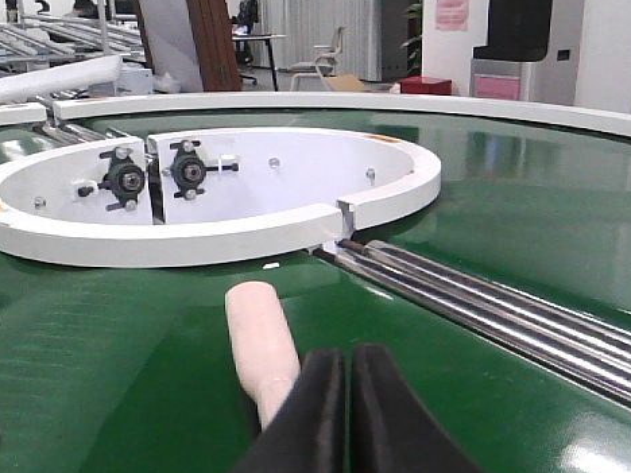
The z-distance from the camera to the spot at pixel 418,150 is 102.8 cm.
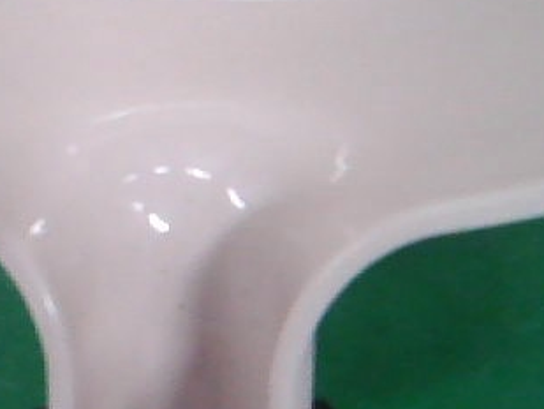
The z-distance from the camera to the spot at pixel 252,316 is 10.3 cm.
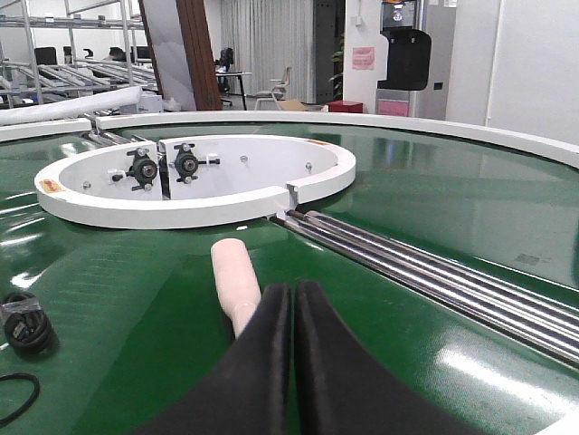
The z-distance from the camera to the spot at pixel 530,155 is 111.1 cm.
